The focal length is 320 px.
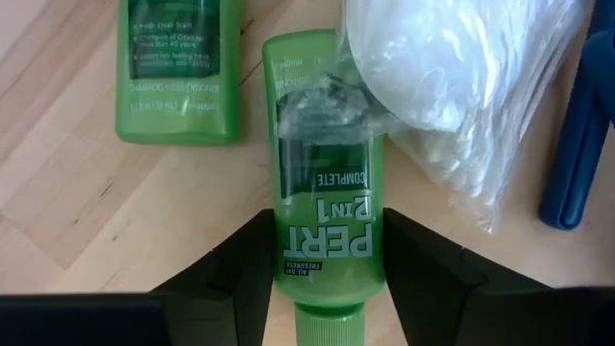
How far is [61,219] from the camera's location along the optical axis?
0.118 m

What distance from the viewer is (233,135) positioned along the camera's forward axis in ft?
0.334

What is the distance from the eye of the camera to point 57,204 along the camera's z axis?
0.388 feet

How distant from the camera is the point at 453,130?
84 millimetres

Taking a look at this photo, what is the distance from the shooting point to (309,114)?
0.085 metres

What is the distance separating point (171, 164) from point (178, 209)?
0.056 feet

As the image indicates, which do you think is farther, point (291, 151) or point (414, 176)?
point (414, 176)

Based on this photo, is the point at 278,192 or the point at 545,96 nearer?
the point at 278,192

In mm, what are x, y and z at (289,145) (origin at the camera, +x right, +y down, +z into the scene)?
(-5, -7, 87)

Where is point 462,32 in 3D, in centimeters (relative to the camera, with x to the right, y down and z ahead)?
(3.8, -3.4, 7.9)

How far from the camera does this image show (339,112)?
8.4 cm

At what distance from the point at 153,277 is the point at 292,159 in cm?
7.5

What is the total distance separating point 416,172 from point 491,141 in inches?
1.13

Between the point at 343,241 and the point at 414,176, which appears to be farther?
the point at 414,176

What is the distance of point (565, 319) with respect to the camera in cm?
4.0

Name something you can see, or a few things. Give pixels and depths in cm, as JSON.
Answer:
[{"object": "bright green bottle", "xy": [324, 209], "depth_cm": 8.7}, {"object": "white crinkly packet", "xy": [454, 84], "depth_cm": 8.0}, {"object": "cap", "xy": [328, 328], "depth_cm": 9.3}]

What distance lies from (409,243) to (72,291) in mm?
122

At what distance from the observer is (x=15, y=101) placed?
0.117 metres
